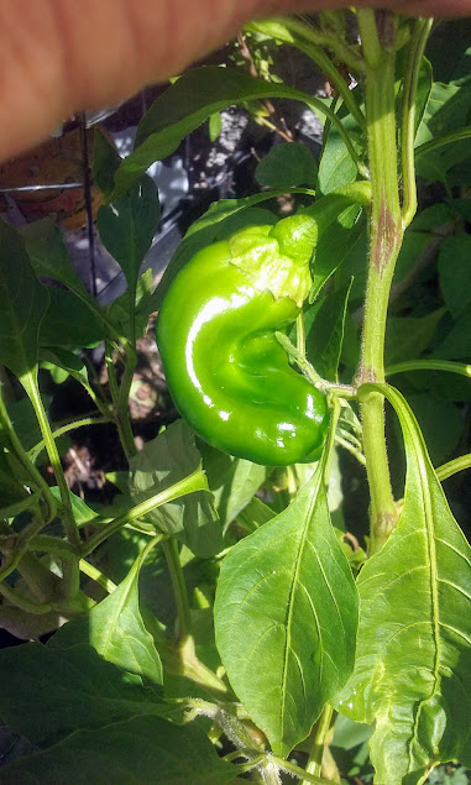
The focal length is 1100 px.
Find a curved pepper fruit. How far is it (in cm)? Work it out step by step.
Position in the image: (246, 344)
Opposite edges: (244, 230), (246, 458)
Size in pixels = √((246 − 244)² + (458 − 230)²) = 228 px
Real size ≈ 7.6 cm
Distance from the camera = focal length × real size ÷ size in pixels = 1100 × 7.6 ÷ 228 = 36.7 cm
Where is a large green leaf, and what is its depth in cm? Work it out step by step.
Position in the image: (287, 617)
Opposite edges: (277, 753), (322, 464)
Size in pixels = √((322 − 277)² + (753 − 464)²) = 292 px
Real size ≈ 9.1 cm
Distance from the camera = focal length × real size ÷ size in pixels = 1100 × 9.1 ÷ 292 = 34.3 cm
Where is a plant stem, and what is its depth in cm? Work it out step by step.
Position in the image: (378, 262)
Opposite edges: (375, 17), (378, 548)
Size in pixels = √((378 − 375)² + (548 − 17)²) = 531 px
Real size ≈ 15.7 cm
Distance from the camera = focal length × real size ÷ size in pixels = 1100 × 15.7 ÷ 531 = 32.5 cm
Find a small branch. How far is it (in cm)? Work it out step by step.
Position in the image: (411, 115)
Opposite edges: (406, 224), (418, 19)
Size in pixels = √((418 − 406)² + (224 − 19)²) = 205 px
Real size ≈ 5.8 cm
Distance from the camera = focal length × real size ÷ size in pixels = 1100 × 5.8 ÷ 205 = 31.1 cm
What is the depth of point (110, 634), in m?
0.39
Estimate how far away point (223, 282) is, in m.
0.36
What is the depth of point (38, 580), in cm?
39.0
